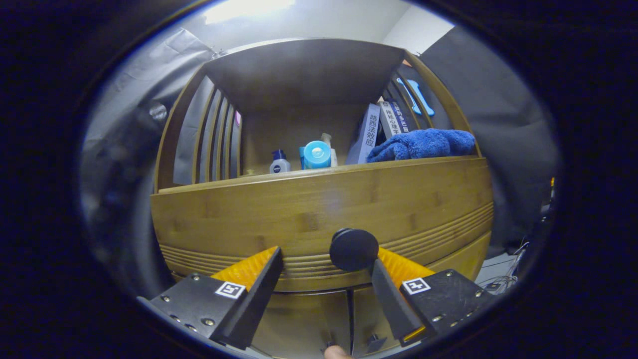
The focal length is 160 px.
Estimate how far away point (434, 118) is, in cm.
64.4
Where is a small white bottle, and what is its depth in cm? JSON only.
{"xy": [279, 162], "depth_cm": 43.6}
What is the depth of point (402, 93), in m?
0.361
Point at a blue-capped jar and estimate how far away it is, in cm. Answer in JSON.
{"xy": [316, 154], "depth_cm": 17.6}
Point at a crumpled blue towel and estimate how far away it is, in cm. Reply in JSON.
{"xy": [423, 144], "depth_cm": 18.5}
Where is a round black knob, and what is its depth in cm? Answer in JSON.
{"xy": [353, 249], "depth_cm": 11.4}
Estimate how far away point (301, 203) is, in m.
0.152
